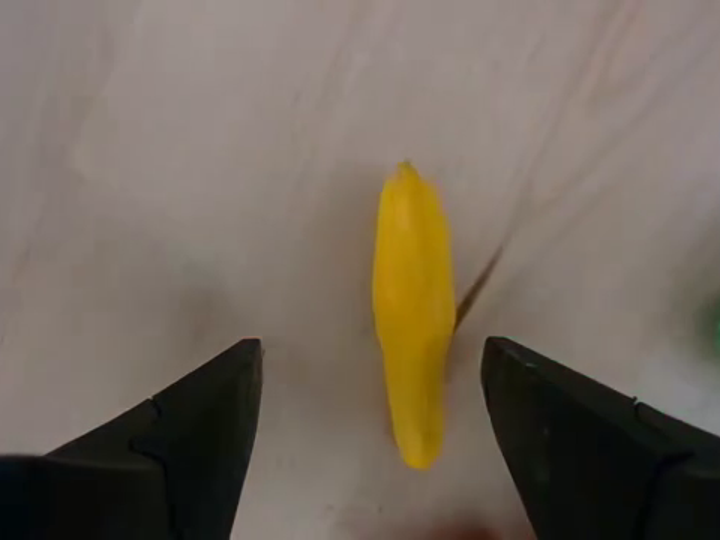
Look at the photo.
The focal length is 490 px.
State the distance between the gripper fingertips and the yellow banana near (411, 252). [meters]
Straight-line range from the fingertips to the yellow banana near (411, 252): 0.027 meters.
